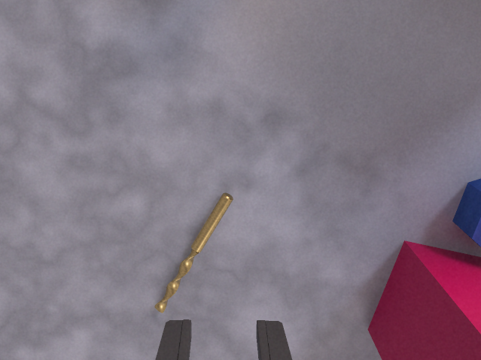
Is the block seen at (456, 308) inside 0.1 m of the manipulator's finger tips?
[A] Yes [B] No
A
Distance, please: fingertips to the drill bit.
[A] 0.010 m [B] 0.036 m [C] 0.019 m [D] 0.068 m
B
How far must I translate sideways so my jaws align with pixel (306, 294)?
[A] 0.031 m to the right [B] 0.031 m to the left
A
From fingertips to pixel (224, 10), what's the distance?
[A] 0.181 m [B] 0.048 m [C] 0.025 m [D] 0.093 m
D
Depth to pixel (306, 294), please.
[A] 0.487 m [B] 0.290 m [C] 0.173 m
C
